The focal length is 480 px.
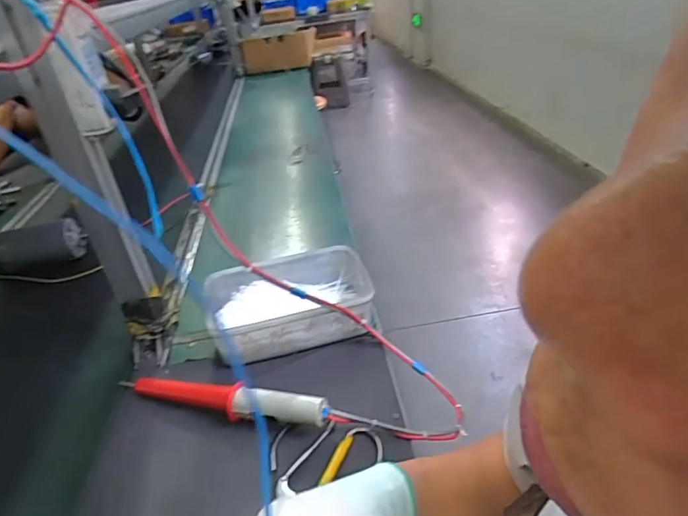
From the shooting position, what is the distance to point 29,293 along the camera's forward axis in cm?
85.4

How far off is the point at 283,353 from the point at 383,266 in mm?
1506

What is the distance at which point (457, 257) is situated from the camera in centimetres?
217.0

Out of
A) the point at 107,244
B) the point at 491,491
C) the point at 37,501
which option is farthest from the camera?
the point at 107,244

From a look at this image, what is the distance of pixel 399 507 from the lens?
0.334 m

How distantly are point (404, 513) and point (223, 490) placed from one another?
242mm

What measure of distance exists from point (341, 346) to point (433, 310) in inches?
49.18

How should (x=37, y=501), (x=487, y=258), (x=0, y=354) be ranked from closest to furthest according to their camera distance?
1. (x=37, y=501)
2. (x=0, y=354)
3. (x=487, y=258)

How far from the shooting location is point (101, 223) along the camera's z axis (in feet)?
1.964

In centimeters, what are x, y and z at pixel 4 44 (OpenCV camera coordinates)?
(-33.4, -21.0, 47.1)

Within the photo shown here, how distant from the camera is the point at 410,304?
1875mm

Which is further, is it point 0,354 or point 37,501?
point 0,354

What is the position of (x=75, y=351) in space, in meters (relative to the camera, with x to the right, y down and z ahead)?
(-0.394, 0.137, 0.703)

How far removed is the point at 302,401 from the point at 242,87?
6.456ft

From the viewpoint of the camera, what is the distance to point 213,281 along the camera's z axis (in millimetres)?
712

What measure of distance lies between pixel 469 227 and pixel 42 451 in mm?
2120

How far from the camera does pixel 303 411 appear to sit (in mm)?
517

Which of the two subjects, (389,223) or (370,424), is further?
(389,223)

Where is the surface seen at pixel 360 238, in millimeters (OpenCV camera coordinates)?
(78, -91, 2279)

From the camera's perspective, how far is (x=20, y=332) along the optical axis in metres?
0.750

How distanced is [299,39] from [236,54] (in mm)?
388

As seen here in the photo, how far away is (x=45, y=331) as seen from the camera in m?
0.753

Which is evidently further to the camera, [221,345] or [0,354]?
[0,354]
